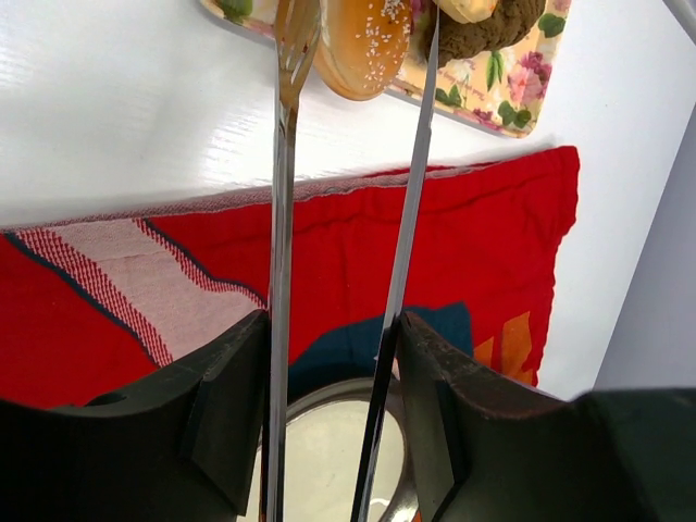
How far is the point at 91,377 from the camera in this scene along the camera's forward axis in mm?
217

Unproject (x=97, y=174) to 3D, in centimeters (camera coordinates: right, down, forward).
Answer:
(-11.9, -4.3, 19.8)

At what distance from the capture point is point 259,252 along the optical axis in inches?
9.78

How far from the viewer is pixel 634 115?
0.486 meters

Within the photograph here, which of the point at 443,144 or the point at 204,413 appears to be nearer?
the point at 204,413

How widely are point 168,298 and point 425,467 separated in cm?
18.4

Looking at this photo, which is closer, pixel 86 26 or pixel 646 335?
pixel 86 26

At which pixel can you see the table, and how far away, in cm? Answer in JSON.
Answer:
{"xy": [131, 109], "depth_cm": 19.8}

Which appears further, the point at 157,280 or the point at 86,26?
the point at 157,280

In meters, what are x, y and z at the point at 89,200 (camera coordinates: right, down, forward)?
(-0.123, -0.031, 0.199)

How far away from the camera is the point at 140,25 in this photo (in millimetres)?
191

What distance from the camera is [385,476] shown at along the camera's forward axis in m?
0.367

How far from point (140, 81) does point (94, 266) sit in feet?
0.296

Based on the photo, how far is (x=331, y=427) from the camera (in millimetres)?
319

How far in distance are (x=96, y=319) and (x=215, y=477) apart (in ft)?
0.536

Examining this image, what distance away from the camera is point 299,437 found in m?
0.303

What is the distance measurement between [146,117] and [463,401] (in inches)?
7.97

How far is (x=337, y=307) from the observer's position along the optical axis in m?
0.297
